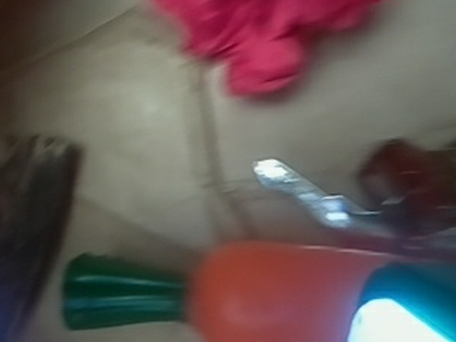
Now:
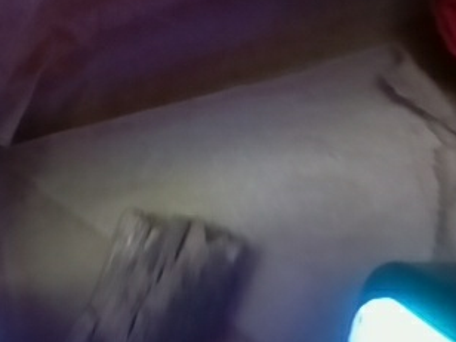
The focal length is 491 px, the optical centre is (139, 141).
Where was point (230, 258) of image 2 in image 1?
[62, 156]
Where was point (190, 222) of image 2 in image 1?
[35, 139]
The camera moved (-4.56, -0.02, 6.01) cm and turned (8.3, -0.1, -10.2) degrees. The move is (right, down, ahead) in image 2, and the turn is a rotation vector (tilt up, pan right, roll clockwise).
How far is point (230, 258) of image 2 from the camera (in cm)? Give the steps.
Same point in image 1: (62, 156)
Lens distortion: small
With the camera's turn undone = (62, 156) rotated by (-8.3, 0.1, 10.2) degrees = (54, 214)
Shift in x = 54 - 230 = -176 px
Pixels from centre = 54 - 139 = -85 px
Depth = (focal length * move right - pixels from centre * move ahead) / shift = (491 * (-4.56) - (-85) * 6.01) / (-176) = (-2238.96 - (-510.85)) / (-176) = -1728.11 / (-176) = 9.8 cm
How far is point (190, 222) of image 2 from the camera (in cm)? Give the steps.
Same point in image 1: (35, 139)
Lens distortion: small
With the camera's turn undone = (35, 139) rotated by (-8.3, 0.1, 10.2) degrees = (31, 192)
Shift in x = 31 - 190 = -159 px
Pixels from centre = 31 - 139 = -108 px
Depth = (focal length * move right - pixels from centre * move ahead) / shift = (491 * (-4.56) - (-108) * 6.01) / (-159) = (-2238.96 - (-649.08)) / (-159) = -1589.88 / (-159) = 10.0 cm
